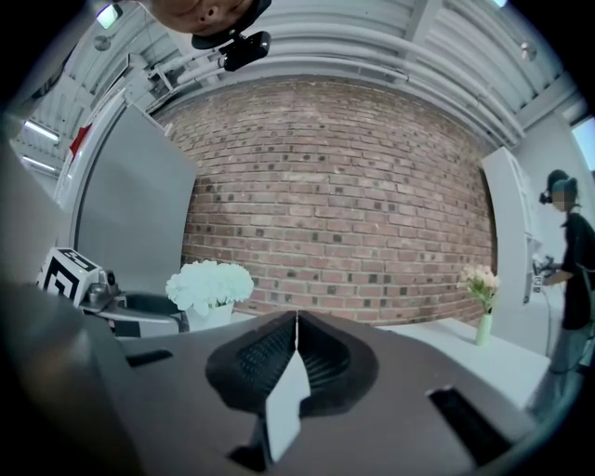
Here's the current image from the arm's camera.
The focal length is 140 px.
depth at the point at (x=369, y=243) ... 61.5 centimetres
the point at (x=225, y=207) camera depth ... 67.7 centimetres
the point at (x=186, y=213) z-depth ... 61.1 centimetres
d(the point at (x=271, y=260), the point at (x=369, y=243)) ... 46.6 centimetres
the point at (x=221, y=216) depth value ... 67.3 centimetres
